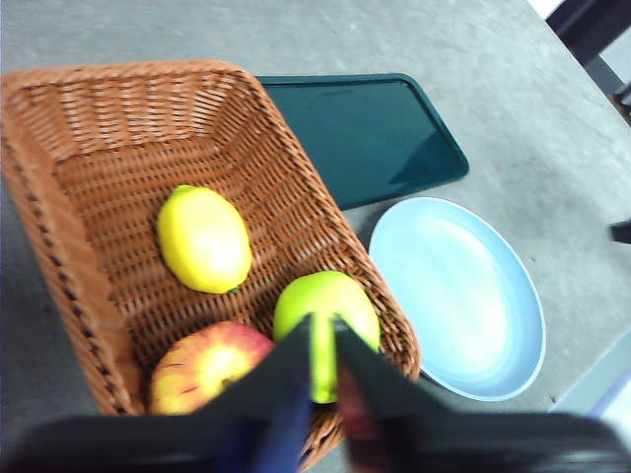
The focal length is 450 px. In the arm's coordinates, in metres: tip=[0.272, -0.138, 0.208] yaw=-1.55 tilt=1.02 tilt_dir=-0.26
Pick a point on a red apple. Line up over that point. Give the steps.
Red apple: pixel (205, 364)
Where the gripper would land: (199, 442)
Error right in the picture: about -0.015 m
Error up in the picture: about 0.023 m
Picture right, in the arm's axes = (cos(yaw), sin(yaw)) = (cos(-1.55), sin(-1.55)) = (0.021, -1.000)
Picture up, in the arm's axes = (-sin(yaw), cos(yaw)) = (1.000, 0.021)
Move = error right * picture right + error up * picture up = -0.015 * (0.021, -1.000) + 0.023 * (1.000, 0.021) = (0.023, 0.015) m
Target = tip + move = (0.272, -0.138) + (0.023, 0.015) = (0.295, -0.123) m
Distance to move = sqrt(0.023^2 + 0.015^2) = 0.027 m
Already lined up (within 0.02 m)? 0.027 >= 0.02, so no
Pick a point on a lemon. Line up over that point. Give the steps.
Lemon: pixel (203, 239)
Where the gripper would land: (199, 442)
Error right in the picture: about -0.025 m
Error up in the picture: about 0.105 m
Picture right, in the arm's axes = (cos(yaw), sin(yaw)) = (cos(-1.55), sin(-1.55)) = (0.021, -1.000)
Picture up, in the arm's axes = (-sin(yaw), cos(yaw)) = (1.000, 0.021)
Move = error right * picture right + error up * picture up = -0.025 * (0.021, -1.000) + 0.105 * (1.000, 0.021) = (0.104, 0.027) m
Target = tip + move = (0.272, -0.138) + (0.104, 0.027) = (0.376, -0.111) m
Distance to move = sqrt(0.104^2 + 0.027^2) = 0.107 m
Already lined up (within 0.02 m)? 0.107 >= 0.02, so no
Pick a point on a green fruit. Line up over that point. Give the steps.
Green fruit: pixel (327, 301)
Where the gripper would land: (199, 442)
Error right in the picture: about 0.056 m
Error up in the picture: about 0.073 m
Picture right, in the arm's axes = (cos(yaw), sin(yaw)) = (cos(-1.55), sin(-1.55)) = (0.021, -1.000)
Picture up, in the arm's axes = (-sin(yaw), cos(yaw)) = (1.000, 0.021)
Move = error right * picture right + error up * picture up = 0.056 * (0.021, -1.000) + 0.073 * (1.000, 0.021) = (0.074, -0.054) m
Target = tip + move = (0.272, -0.138) + (0.074, -0.054) = (0.346, -0.192) m
Distance to move = sqrt(0.074^2 + (-0.054)^2) = 0.092 m
Already lined up (within 0.02 m)? 0.092 >= 0.02, so no
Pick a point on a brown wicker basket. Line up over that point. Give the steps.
Brown wicker basket: pixel (94, 118)
Where the gripper would land: (199, 442)
Error right in the picture: about -0.112 m
Error up in the picture: about 0.202 m
Picture right, in the arm's axes = (cos(yaw), sin(yaw)) = (cos(-1.55), sin(-1.55)) = (0.021, -1.000)
Picture up, in the arm's axes = (-sin(yaw), cos(yaw)) = (1.000, 0.021)
Move = error right * picture right + error up * picture up = -0.112 * (0.021, -1.000) + 0.202 * (1.000, 0.021) = (0.200, 0.116) m
Target = tip + move = (0.272, -0.138) + (0.200, 0.116) = (0.472, -0.022) m
Distance to move = sqrt(0.200^2 + 0.116^2) = 0.231 m
Already lined up (within 0.02 m)? 0.231 >= 0.02, so no
